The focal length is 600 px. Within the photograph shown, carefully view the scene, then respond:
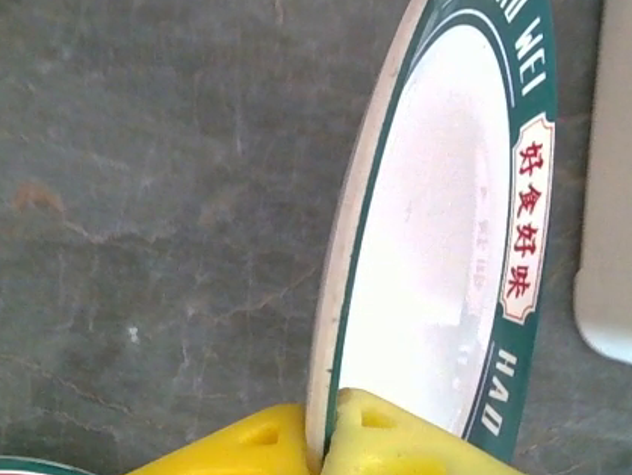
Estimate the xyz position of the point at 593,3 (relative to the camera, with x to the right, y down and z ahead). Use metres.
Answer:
(0.159, -0.134, 0.331)

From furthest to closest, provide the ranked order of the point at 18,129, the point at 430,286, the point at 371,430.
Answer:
the point at 18,129
the point at 430,286
the point at 371,430

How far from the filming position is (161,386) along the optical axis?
25.5cm

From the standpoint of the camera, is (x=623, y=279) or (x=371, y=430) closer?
(x=371, y=430)

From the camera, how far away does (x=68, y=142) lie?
0.246m

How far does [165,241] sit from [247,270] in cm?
3.8

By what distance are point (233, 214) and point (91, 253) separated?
6.2 centimetres

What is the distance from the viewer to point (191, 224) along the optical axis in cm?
26.1

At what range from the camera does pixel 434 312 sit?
17.2 centimetres

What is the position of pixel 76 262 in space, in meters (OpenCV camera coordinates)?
(-0.099, 0.010, 0.246)

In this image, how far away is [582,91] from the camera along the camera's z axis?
1.073 feet

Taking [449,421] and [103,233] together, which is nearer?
[449,421]

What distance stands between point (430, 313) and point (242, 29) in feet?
0.550

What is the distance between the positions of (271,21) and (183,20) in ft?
0.133

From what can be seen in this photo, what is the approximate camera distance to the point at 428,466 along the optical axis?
0.235 feet

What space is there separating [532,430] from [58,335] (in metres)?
0.235

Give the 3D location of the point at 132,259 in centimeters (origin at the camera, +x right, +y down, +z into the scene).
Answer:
(-7.8, 0.9, 25.3)

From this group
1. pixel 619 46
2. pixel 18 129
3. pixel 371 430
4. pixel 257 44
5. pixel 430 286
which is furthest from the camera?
pixel 619 46

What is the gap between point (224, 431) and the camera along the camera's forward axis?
0.265 feet

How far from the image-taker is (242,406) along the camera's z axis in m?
0.266

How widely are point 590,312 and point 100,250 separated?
243 mm

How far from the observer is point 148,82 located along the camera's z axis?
256 millimetres

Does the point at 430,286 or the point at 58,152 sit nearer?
the point at 430,286
